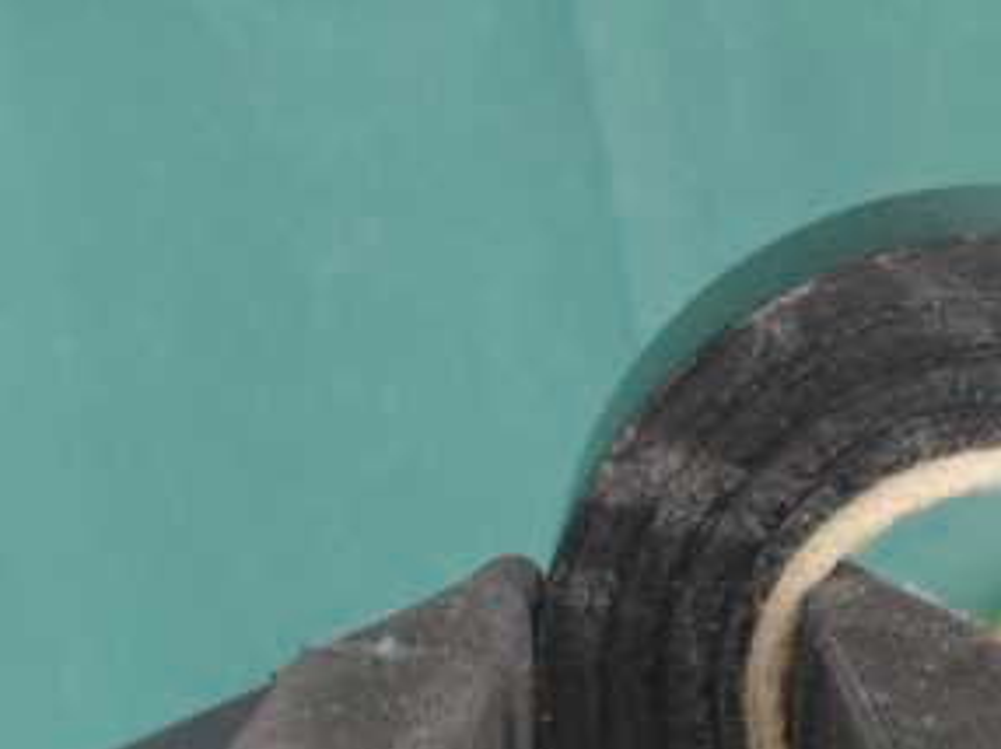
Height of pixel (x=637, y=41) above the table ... 0.0cm.
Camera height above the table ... 38.8cm.
